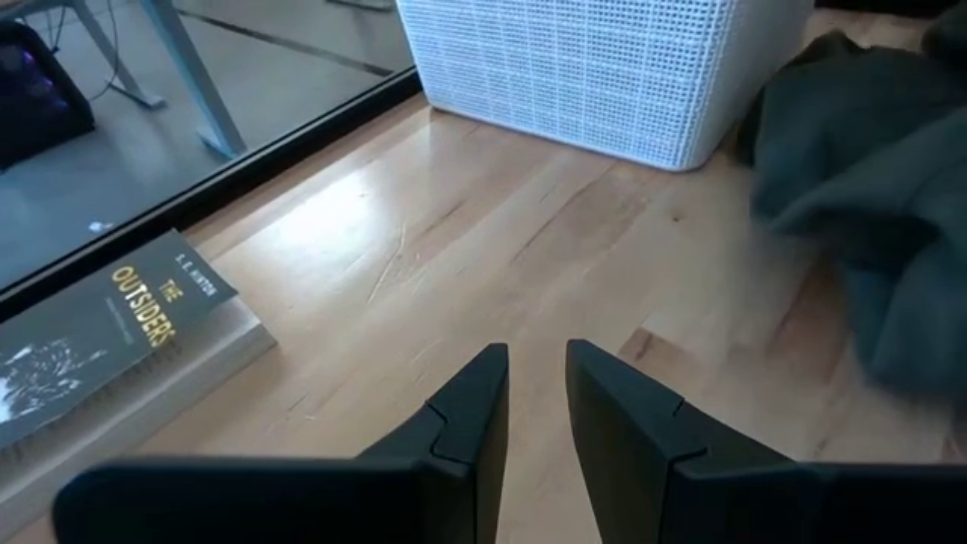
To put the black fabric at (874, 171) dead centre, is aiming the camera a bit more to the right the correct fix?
yes
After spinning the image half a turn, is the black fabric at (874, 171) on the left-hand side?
yes
